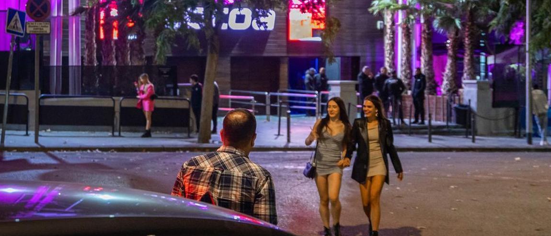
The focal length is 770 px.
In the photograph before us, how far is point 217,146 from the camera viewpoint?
18.5m

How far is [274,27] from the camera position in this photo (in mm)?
31333

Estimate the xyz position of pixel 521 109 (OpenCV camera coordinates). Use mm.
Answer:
(7649, -261, 24033)

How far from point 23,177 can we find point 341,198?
5270 millimetres

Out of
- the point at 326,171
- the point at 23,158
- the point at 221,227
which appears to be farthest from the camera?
the point at 23,158

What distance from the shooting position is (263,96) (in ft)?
106

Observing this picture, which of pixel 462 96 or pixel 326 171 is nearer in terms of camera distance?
pixel 326 171

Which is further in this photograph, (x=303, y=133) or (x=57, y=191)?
(x=303, y=133)

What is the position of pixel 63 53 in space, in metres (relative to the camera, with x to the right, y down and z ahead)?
(-9.51, -2.92, 34.64)

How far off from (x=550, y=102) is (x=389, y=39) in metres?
6.83

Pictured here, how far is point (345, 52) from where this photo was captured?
32067 mm

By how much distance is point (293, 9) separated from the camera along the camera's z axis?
3012 centimetres

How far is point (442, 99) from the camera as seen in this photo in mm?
26195

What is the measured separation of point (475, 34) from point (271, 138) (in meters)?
9.72

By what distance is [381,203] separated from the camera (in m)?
10.9

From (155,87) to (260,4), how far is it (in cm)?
515

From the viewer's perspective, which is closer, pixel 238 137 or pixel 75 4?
pixel 238 137

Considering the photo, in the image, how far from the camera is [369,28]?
32256 millimetres

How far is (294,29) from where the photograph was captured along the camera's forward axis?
31.5 m

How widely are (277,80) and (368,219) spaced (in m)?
23.1

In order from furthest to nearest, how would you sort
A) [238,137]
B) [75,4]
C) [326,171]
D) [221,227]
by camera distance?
[75,4] → [326,171] → [238,137] → [221,227]

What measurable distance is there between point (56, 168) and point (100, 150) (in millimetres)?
3949

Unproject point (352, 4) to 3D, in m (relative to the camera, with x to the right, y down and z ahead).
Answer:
(3.22, -4.73, 32.09)
